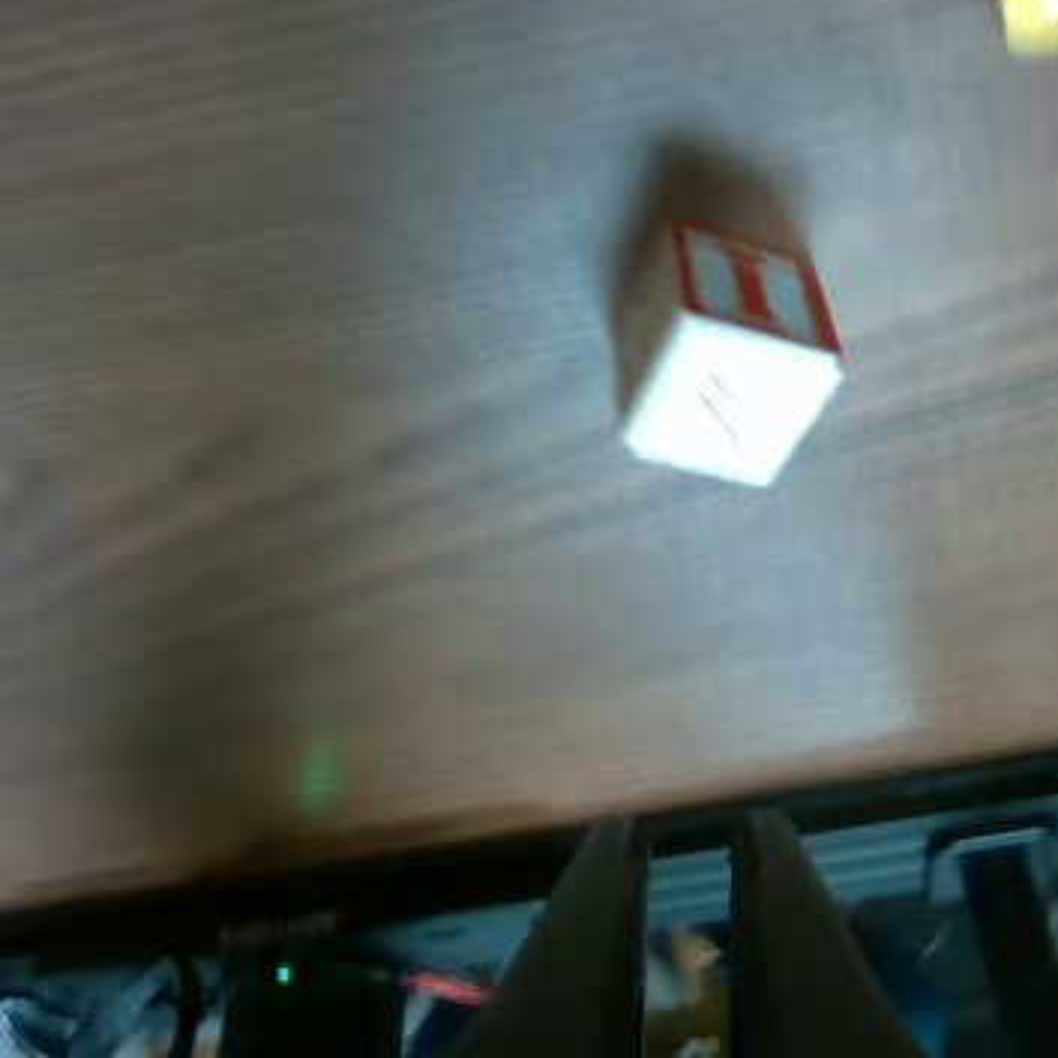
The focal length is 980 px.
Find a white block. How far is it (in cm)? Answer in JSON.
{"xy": [726, 319], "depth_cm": 15.5}
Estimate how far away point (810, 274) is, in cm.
17.7
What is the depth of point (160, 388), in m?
0.189
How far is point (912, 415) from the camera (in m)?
0.211
